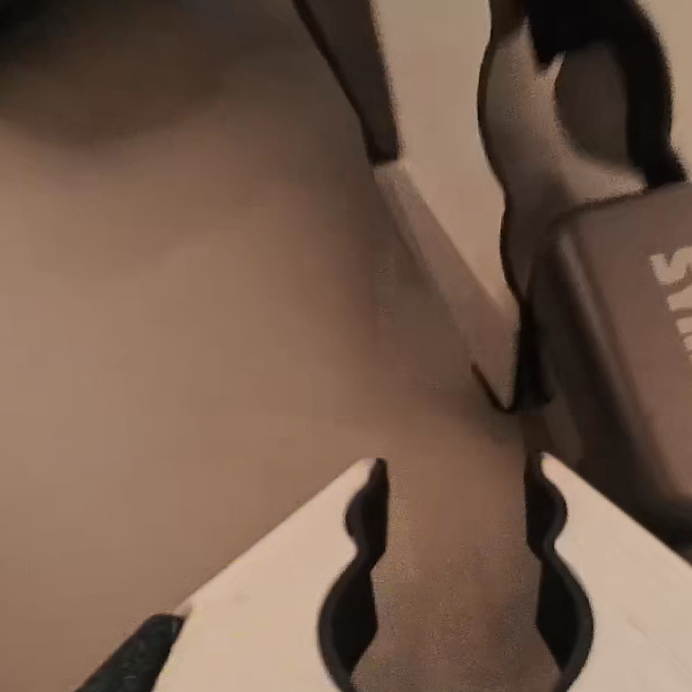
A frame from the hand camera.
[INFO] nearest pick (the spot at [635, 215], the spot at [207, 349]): spot at [635, 215]
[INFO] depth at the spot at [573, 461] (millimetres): 160
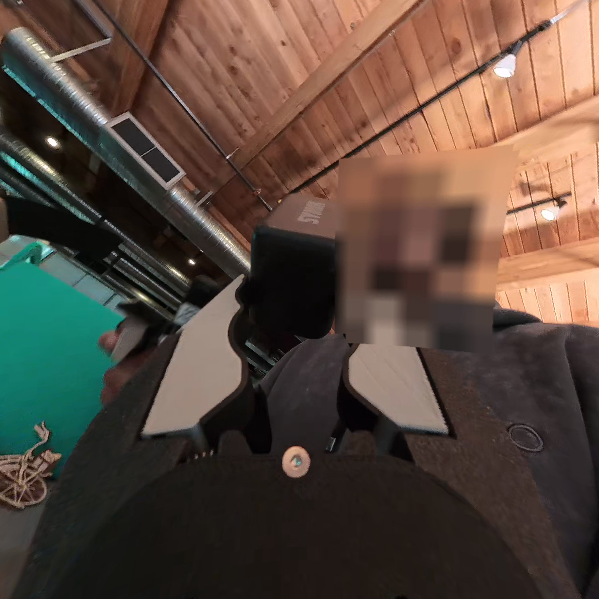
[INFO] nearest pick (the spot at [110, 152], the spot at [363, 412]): spot at [363, 412]
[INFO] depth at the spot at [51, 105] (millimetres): 2310
